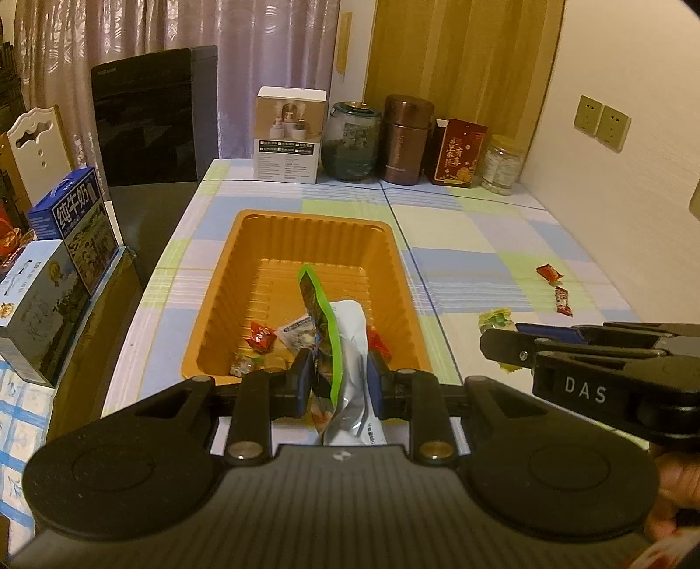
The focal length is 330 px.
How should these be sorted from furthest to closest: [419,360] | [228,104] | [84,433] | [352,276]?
[228,104] → [352,276] → [419,360] → [84,433]

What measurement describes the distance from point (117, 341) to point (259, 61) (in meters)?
1.319

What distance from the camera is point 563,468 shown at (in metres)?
0.045

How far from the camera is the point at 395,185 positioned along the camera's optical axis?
715 mm

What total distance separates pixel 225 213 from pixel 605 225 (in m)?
0.798

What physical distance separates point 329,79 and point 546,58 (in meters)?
0.993

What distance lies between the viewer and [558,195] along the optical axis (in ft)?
2.298

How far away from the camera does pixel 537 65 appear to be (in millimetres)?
618

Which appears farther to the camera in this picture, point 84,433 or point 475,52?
point 475,52

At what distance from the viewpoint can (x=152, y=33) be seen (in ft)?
3.267

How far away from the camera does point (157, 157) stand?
0.759 meters

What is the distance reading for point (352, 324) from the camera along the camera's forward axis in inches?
5.88

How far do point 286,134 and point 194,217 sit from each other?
0.239 metres

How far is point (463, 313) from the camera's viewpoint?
0.430 m

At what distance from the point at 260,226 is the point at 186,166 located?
52.9 cm

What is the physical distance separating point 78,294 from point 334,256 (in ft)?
2.180

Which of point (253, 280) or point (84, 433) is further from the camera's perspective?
point (253, 280)

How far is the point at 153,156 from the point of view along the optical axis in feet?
2.472

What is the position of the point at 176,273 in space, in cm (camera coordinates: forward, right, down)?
(41.7, -23.0, -0.4)

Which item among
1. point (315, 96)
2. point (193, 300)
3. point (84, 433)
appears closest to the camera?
point (84, 433)

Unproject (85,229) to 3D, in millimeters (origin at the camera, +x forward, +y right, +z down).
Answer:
(652, -663, -122)

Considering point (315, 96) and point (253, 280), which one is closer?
point (253, 280)

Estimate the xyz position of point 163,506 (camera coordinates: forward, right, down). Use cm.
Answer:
(4.0, -3.0, 4.0)
